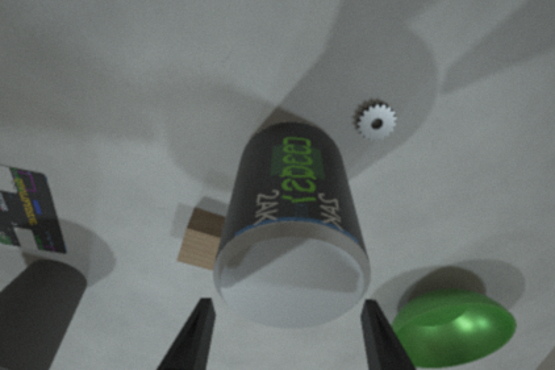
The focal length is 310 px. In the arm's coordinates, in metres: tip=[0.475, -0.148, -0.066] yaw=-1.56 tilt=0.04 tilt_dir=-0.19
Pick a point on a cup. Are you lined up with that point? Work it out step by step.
Cup: at (9, 337)
Spot straight below the gripper: (288, 286)
Error right in the image ≈ -0.200 m
Error up in the image ≈ -0.099 m
Image right, in the arm's axes = (cos(yaw), sin(yaw)) = (cos(-1.56), sin(-1.56)) = (0.011, -1.000)
Image up, in the arm's axes = (-sin(yaw), cos(yaw)) = (1.000, 0.011)
Move = error right × image right + error up × image up = -0.200 × (0.011, -1.000) + (-0.099) × (1.000, 0.011) = (-0.101, 0.199) m
Goal = tip + move = (0.475, -0.148) + (-0.101, 0.199) = (0.374, 0.051) m
Distance to move = √((-0.101)² + 0.199²) = 0.223 m
Lined up (within 0.02 m)? 0.223 ≥ 0.02, so no
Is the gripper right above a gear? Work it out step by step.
Gear: at (371, 115)
Spot straight below the gripper: (288, 286)
Error right in the image ≈ 0.051 m
Error up in the image ≈ 0.040 m
Image right, in the arm's axes = (cos(yaw), sin(yaw)) = (cos(-1.56), sin(-1.56)) = (0.011, -1.000)
Image up, in the arm's axes = (-sin(yaw), cos(yaw)) = (1.000, 0.011)
Move = error right × image right + error up × image up = 0.051 × (0.011, -1.000) + 0.040 × (1.000, 0.011) = (0.041, -0.051) m
Goal = tip + move = (0.475, -0.148) + (0.041, -0.051) = (0.516, -0.199) m
Distance to move = √(0.041² + (-0.051)²) = 0.065 m
Lined up (within 0.02 m)? 0.065 ≥ 0.02, so no
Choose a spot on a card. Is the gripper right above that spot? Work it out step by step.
Card: at (17, 206)
Spot straight below the gripper: (288, 286)
Error right in the image ≈ -0.213 m
Error up in the image ≈ -0.040 m (as if seen from straight overhead; perspective puts the point's pixel above the landing spot)
Image right, in the arm's axes = (cos(yaw), sin(yaw)) = (cos(-1.56), sin(-1.56)) = (0.011, -1.000)
Image up, in the arm's axes = (-sin(yaw), cos(yaw)) = (1.000, 0.011)
Move = error right × image right + error up × image up = -0.213 × (0.011, -1.000) + (-0.040) × (1.000, 0.011) = (-0.042, 0.213) m
Goal = tip + move = (0.475, -0.148) + (-0.042, 0.213) = (0.433, 0.065) m
Distance to move = √((-0.042)² + 0.213²) = 0.217 m
Lined up (within 0.02 m)? 0.217 ≥ 0.02, so no
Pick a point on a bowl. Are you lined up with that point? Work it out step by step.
Bowl: at (453, 328)
Spot straight below the gripper: (288, 286)
Error right in the image ≈ 0.187 m
Error up in the image ≈ -0.199 m
Image right, in the arm's axes = (cos(yaw), sin(yaw)) = (cos(-1.56), sin(-1.56)) = (0.011, -1.000)
Image up, in the arm's axes = (-sin(yaw), cos(yaw)) = (1.000, 0.011)
Move = error right × image right + error up × image up = 0.187 × (0.011, -1.000) + (-0.199) × (1.000, 0.011) = (-0.197, -0.189) m
Goal = tip + move = (0.475, -0.148) + (-0.197, -0.189) = (0.278, -0.337) m
Distance to move = √((-0.197)² + (-0.189)²) = 0.273 m
Lined up (within 0.02 m)? 0.273 ≥ 0.02, so no
